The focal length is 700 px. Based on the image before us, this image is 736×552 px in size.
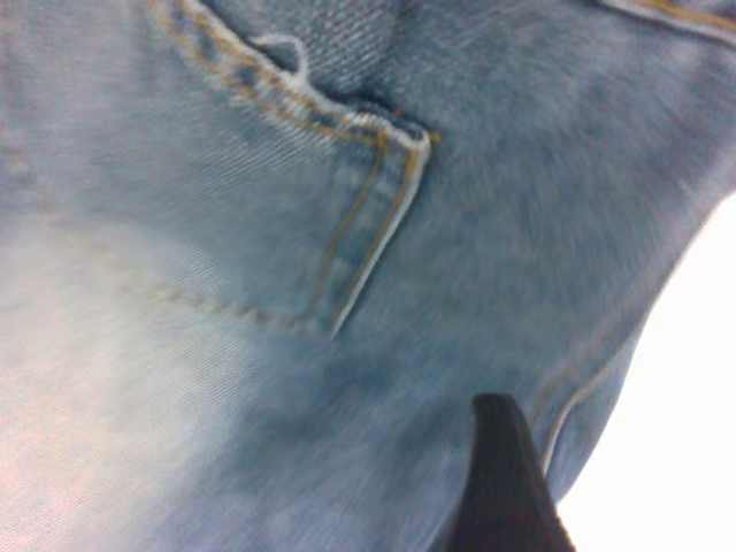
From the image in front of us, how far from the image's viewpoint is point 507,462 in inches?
3.94

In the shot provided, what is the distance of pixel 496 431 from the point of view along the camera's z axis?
0.358 feet

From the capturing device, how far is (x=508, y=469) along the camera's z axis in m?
0.098
